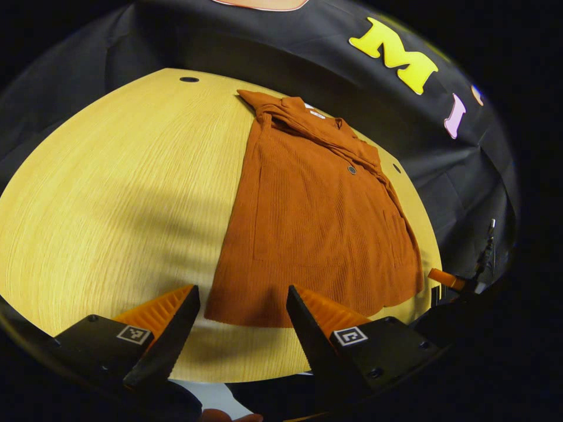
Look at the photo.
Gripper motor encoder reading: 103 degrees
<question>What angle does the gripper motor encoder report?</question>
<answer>The gripper motor encoder reports 103 degrees.</answer>
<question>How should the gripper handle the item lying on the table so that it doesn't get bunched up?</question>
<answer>Pinch it gently by an edge and move it slowly, keeping the fabric spread flat.</answer>
<question>Which is farther out, the pale wood table located at column 109, row 194 or pixel column 220, row 139?</question>
<answer>Pixel column 220, row 139</answer>
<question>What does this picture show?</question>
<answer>A wide-angle view past two gripper fingers shows a rust-orange garment laid on a pale wooden table, with a dark backdrop bearing colourful letters behind it.</answer>
<question>How much is the distance from the pale wood table located at column 109, row 194 to pixel column 265, row 292 in centimetres?</question>
<answer>19.9 centimeters</answer>
<question>I'm wondering how far pixel column 369, row 100 is from pixel column 222, row 196. (Unit: centimetres)</question>
<answer>69.2 centimeters</answer>
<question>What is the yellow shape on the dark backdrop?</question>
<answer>A letter M</answer>
